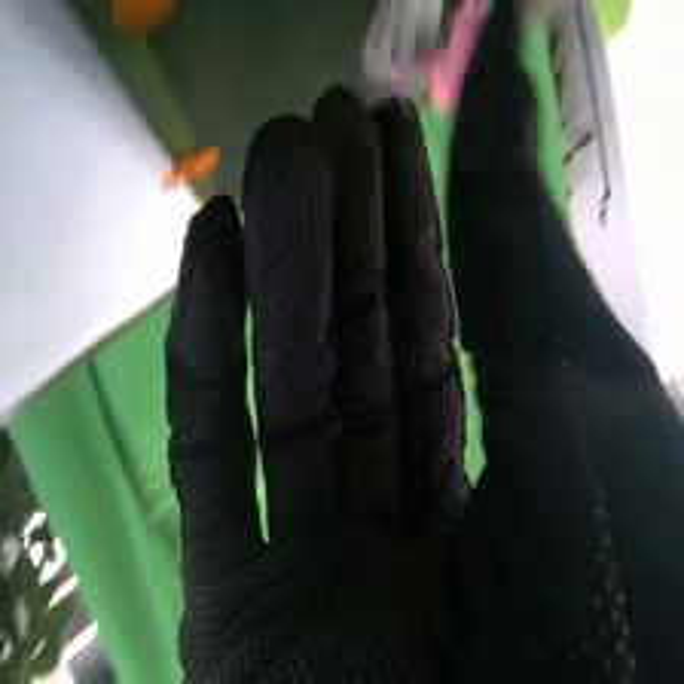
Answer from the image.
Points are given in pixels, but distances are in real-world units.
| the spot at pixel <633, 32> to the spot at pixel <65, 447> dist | 346.2 centimeters. |
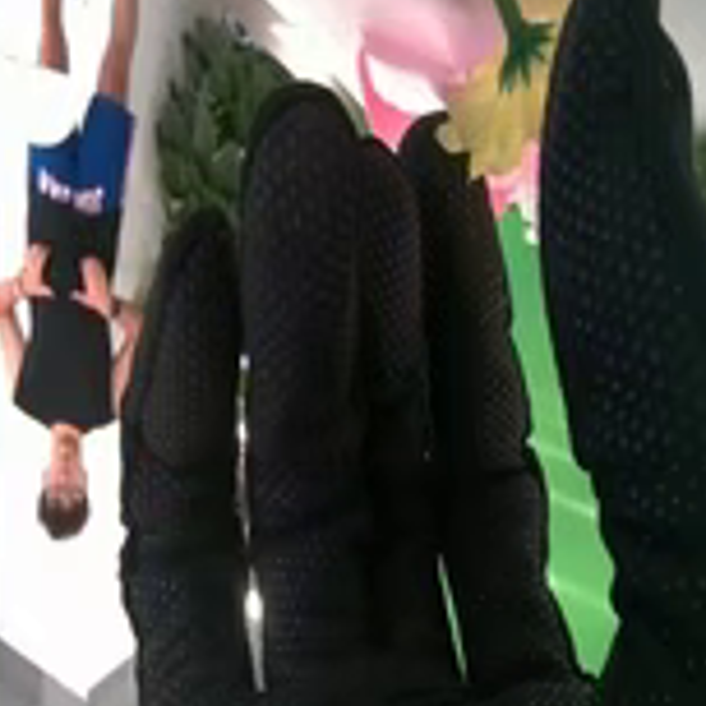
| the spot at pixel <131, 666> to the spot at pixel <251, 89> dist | 205.9 centimeters. |
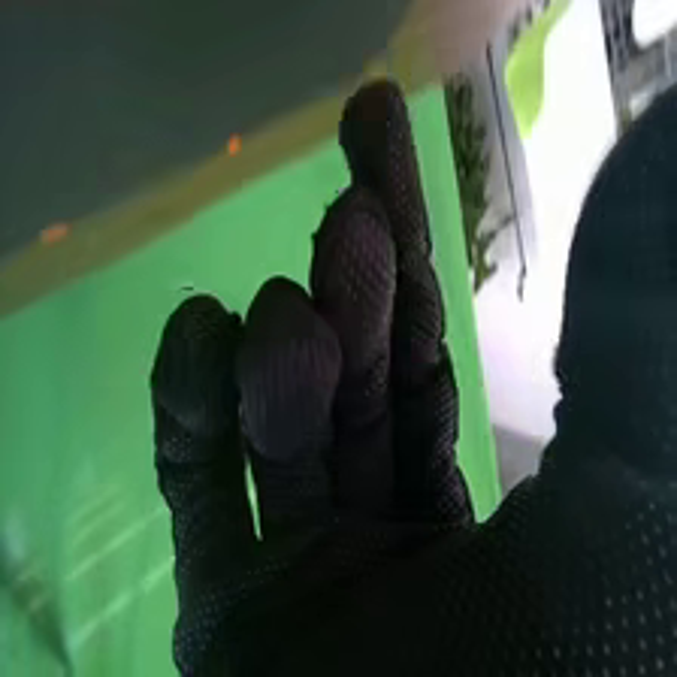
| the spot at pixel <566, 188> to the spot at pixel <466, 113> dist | 85.8 centimeters. |
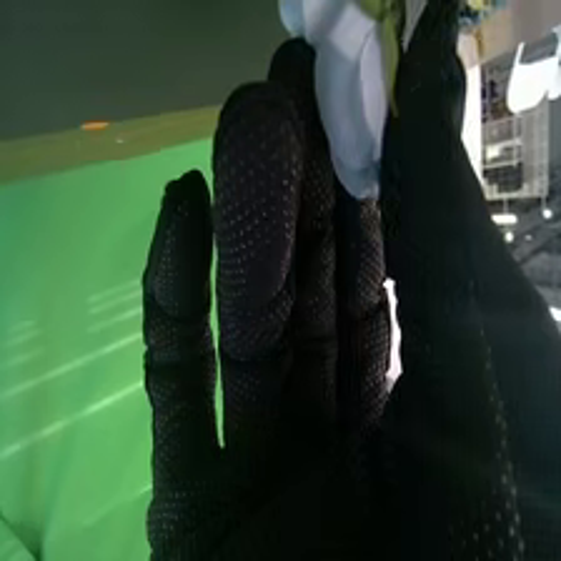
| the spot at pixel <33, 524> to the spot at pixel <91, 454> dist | 21.1 centimeters. |
